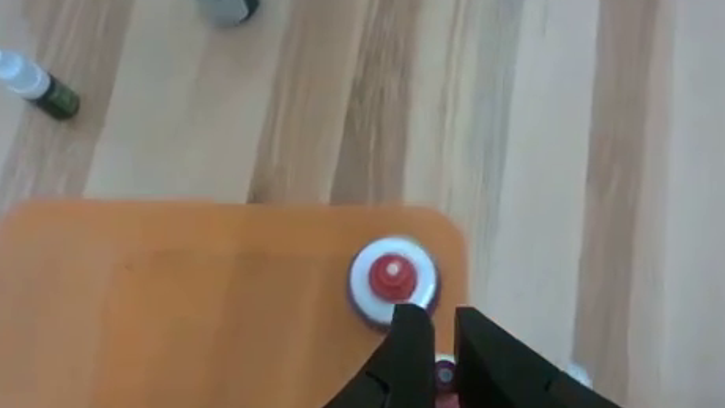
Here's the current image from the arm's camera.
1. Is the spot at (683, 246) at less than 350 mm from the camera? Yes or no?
yes
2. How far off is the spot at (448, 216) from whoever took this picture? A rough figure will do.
266 mm
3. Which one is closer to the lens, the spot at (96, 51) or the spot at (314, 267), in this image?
the spot at (314, 267)
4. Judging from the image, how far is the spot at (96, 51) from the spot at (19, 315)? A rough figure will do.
151 mm
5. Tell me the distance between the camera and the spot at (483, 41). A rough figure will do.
293 mm
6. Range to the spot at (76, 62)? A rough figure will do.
303 mm
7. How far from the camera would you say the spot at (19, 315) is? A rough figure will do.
265 mm
